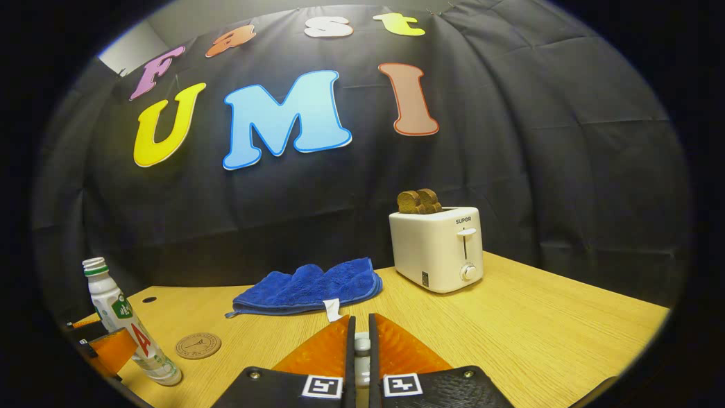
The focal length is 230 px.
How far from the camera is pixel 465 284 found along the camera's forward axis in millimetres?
357

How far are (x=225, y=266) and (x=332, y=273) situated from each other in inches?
14.06

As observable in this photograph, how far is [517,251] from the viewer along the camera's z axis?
1.829 feet

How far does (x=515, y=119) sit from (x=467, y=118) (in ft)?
0.638

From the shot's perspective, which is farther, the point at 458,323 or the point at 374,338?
the point at 458,323

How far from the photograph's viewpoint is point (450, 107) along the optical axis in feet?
2.357

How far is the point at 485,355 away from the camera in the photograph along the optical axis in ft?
0.528

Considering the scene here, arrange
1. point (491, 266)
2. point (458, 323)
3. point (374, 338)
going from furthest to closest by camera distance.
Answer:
point (491, 266) → point (458, 323) → point (374, 338)

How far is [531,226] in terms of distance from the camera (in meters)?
0.524

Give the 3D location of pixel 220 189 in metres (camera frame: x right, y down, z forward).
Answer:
(-0.409, -0.056, 0.542)

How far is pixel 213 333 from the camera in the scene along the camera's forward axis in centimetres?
25.7

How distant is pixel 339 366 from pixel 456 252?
1.105ft

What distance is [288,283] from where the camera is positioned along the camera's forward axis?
0.432 m

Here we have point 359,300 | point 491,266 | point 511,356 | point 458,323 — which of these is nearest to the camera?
point 511,356

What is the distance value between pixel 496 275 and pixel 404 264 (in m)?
0.214

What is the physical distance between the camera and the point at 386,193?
64.0 cm

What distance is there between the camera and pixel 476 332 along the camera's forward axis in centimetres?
21.5

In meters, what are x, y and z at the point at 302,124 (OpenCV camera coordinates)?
(-0.172, -0.267, 0.594)

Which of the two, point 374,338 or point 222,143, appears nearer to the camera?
point 374,338

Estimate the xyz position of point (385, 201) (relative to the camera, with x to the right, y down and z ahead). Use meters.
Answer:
(0.066, -0.008, 0.637)

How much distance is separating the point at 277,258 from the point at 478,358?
55.0 centimetres

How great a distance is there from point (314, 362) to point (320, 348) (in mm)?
14
